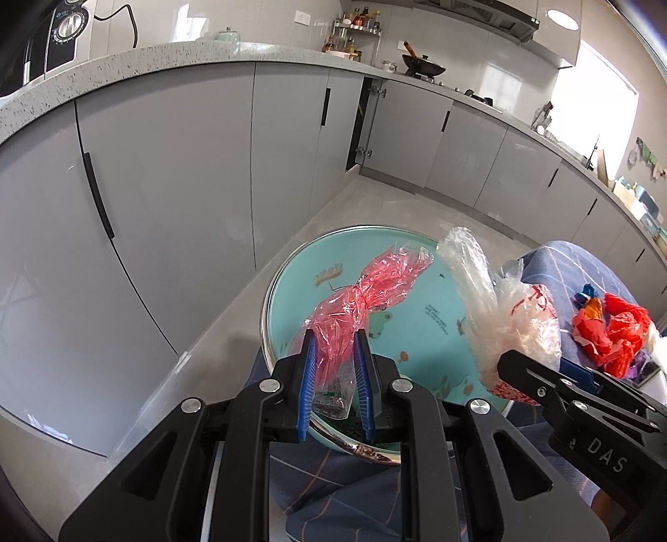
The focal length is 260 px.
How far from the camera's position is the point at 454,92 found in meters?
1.13

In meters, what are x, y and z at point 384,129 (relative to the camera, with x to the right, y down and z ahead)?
(0.327, -0.944, 1.474)

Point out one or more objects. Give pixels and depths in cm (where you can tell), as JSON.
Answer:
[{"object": "crumpled red plastic bag", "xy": [367, 288], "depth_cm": 14.7}, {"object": "clear bag", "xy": [500, 317]}, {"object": "round teal basin", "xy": [434, 292], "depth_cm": 28.7}]

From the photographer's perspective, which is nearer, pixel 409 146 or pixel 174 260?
pixel 174 260

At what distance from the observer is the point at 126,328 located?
0.39 m

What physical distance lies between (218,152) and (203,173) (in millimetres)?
56

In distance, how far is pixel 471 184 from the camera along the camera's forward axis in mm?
1470

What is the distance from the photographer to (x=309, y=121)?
2.441 ft

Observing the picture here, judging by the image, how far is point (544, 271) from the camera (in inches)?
9.58

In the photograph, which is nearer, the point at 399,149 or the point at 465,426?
the point at 465,426

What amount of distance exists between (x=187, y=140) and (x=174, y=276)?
292 mm

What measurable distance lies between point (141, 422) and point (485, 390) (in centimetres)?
79.3

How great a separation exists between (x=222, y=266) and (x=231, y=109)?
41.9cm

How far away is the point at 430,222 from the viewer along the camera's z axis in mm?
1472

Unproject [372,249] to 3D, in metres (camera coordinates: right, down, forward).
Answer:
(0.042, -0.027, 0.279)

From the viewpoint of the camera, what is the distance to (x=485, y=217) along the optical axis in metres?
1.57

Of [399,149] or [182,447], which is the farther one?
[399,149]

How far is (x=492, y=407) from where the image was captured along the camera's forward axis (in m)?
0.06
